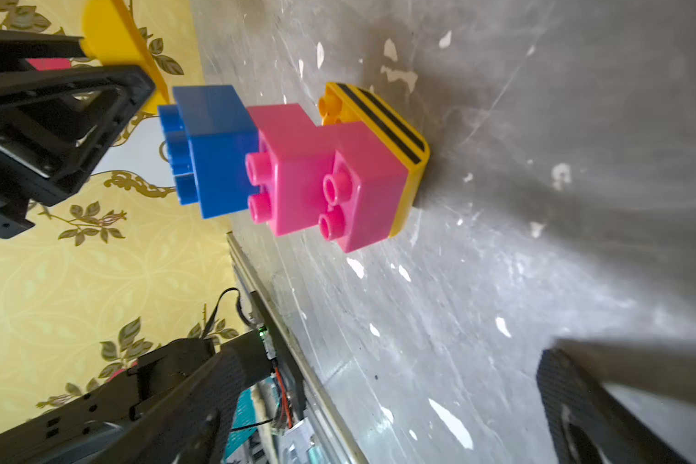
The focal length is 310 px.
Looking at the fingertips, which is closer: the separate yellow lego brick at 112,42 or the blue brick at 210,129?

The blue brick

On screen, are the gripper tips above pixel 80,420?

Yes

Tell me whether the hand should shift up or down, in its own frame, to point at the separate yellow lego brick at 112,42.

Up

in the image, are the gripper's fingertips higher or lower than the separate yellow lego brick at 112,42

Lower

